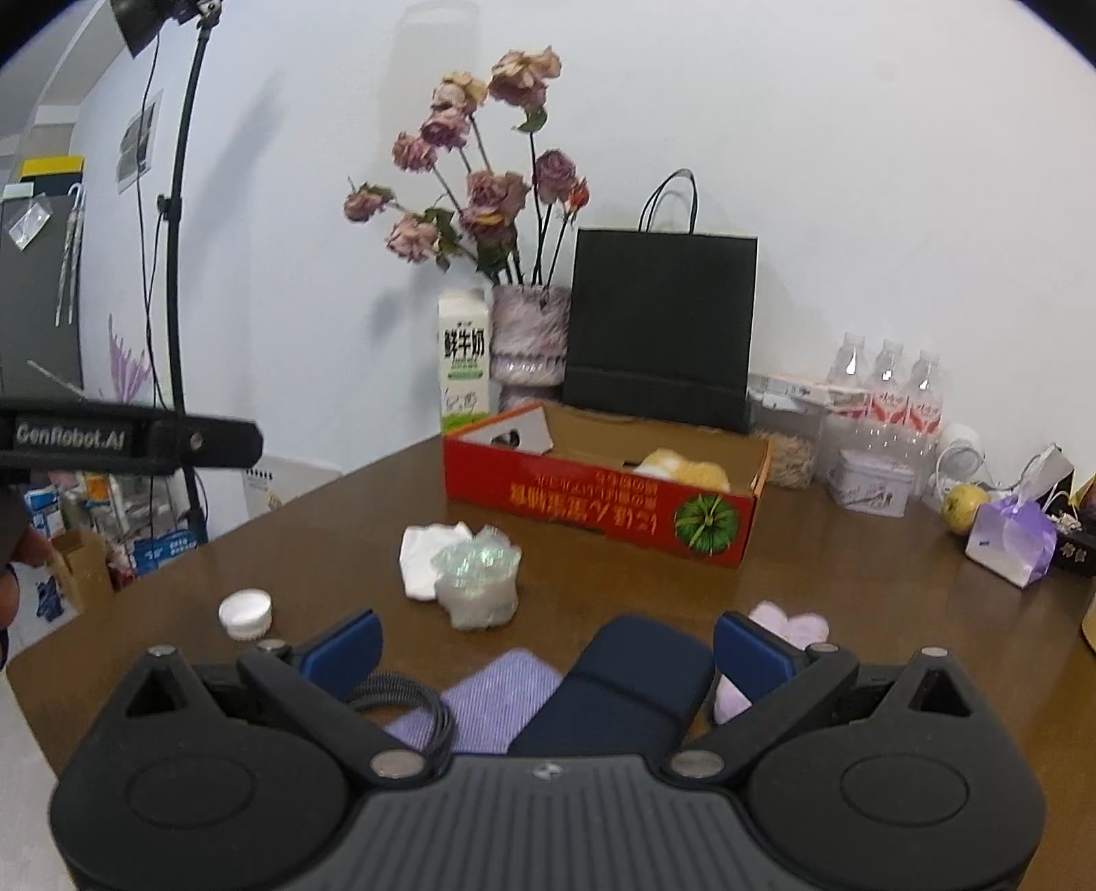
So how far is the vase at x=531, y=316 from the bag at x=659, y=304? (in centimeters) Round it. 18
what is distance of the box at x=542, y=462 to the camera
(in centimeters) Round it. 49
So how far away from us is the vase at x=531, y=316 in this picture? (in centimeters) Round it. 69
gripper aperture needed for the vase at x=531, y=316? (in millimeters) 109
